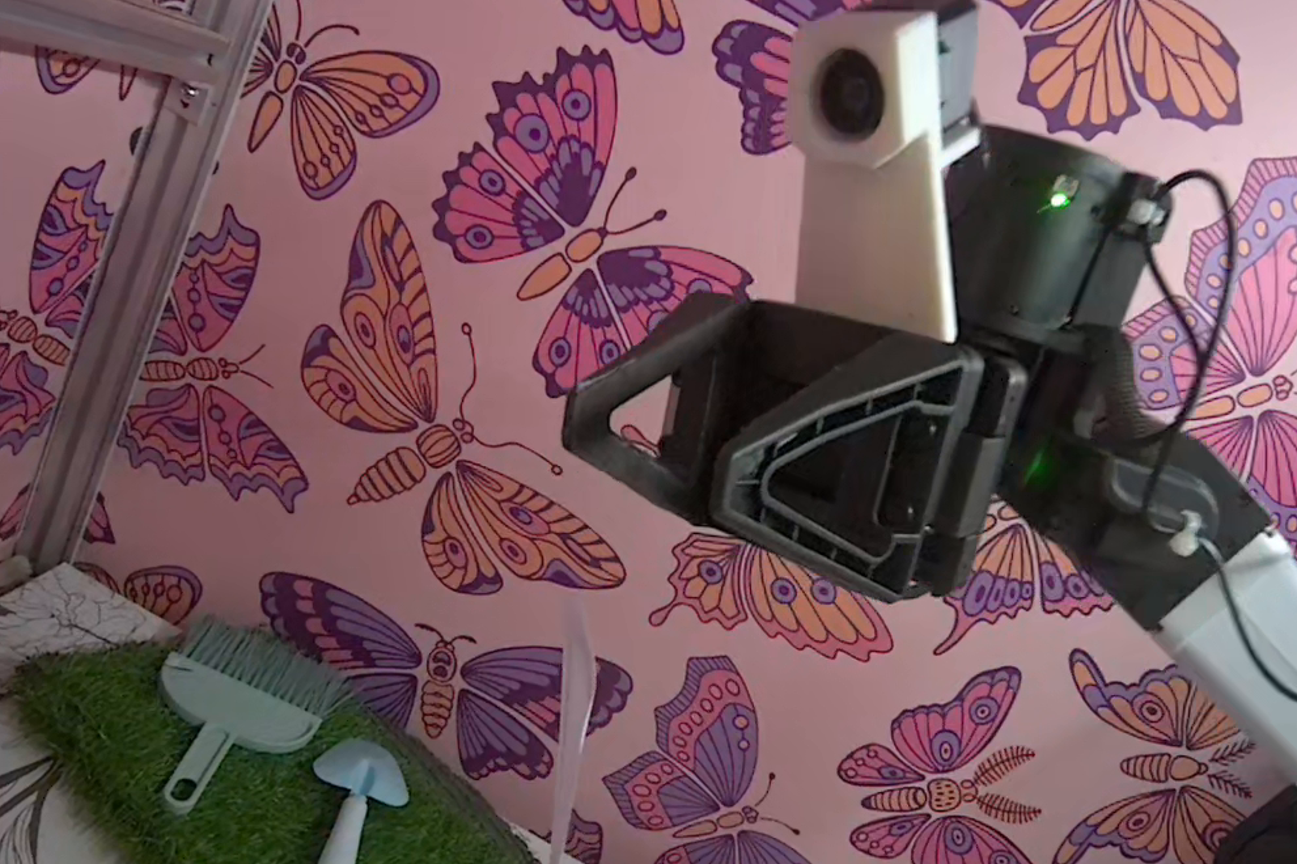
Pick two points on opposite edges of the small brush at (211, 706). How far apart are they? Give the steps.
Real size ≈ 9.9 cm
Edges: (162, 667), (267, 752)
Size in pixels = √((267 - 162)² + (752 - 667)²) = 135 px
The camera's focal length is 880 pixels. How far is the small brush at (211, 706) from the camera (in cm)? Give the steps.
Distance = focal length · real size / size in pixels = 880 · 9.9 / 135 = 64.5 cm
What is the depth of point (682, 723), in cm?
76.0
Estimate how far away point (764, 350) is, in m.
0.267
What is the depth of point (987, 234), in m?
0.301
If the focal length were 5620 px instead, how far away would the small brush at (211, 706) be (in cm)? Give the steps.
Distance = focal length · real size / size in pixels = 5620 · 9.9 / 135 = 412.1 cm
